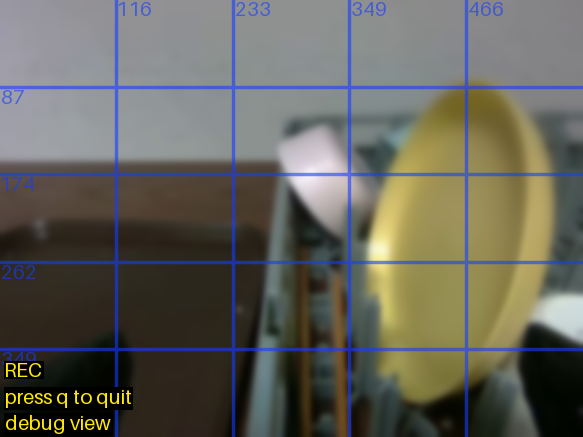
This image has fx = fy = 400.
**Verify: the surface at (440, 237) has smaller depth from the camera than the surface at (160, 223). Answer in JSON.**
{"answer": true}

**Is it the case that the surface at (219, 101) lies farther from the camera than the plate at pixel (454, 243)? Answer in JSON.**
{"answer": true}

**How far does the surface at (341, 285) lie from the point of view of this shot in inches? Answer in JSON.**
{"answer_in": 13.5}

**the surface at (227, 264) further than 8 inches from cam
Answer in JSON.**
{"answer": true}

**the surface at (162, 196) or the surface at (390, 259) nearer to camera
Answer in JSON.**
{"answer": "surface at (390, 259)"}

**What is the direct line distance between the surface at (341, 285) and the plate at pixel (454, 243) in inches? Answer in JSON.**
{"answer_in": 4.7}

